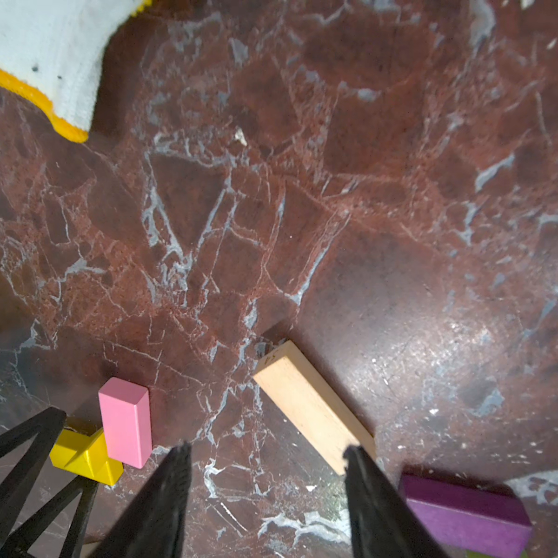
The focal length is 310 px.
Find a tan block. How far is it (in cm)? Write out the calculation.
Pixel: (312, 405)
Endpoints: (296, 428), (337, 393)
Size in pixels = sqrt((337 - 296)**2 + (428 - 393)**2) = 54 px
True size ~ 2.9 cm
Distance from the camera = focal length * true size / size in pixels = 310 * 2.9 / 54 = 16.6 cm
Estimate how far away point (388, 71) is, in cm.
11.4
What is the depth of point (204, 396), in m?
0.203
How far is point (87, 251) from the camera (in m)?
0.183
